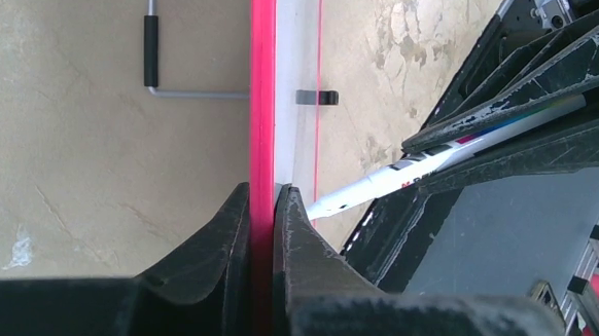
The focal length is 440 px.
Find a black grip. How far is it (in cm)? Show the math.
Position in the image: (151, 21)
Edge pixels: (150, 15), (150, 86)
Size in the image = 86 − 15 = 71 px
True size ≈ 5.2 cm
Depth = focal length × true size ÷ size in the image = 440 × 5.2 ÷ 71 = 32.2 cm
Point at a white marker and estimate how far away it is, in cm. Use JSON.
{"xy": [419, 164], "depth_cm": 16.7}
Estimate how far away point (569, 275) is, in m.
0.804
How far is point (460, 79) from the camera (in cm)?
56.3
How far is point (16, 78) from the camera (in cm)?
28.4
